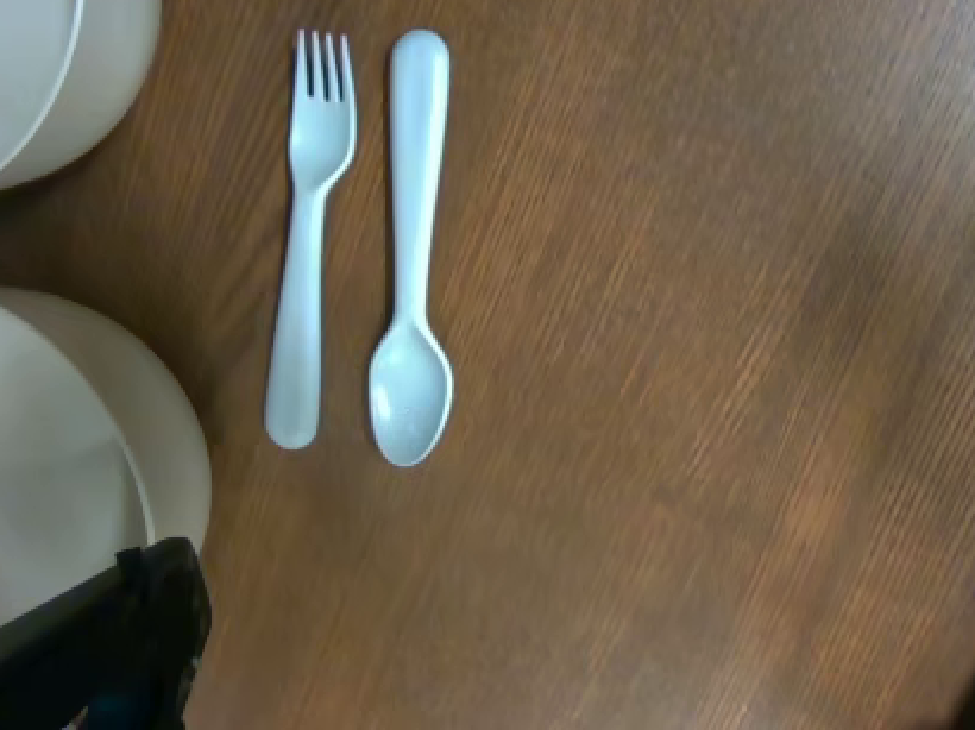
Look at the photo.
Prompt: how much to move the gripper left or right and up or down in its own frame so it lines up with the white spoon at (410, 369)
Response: left by 6 centimeters, down by 8 centimeters

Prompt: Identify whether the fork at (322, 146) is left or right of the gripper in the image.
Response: left

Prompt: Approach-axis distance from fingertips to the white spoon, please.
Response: 19 centimeters

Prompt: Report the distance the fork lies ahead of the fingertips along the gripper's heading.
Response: 21 centimeters

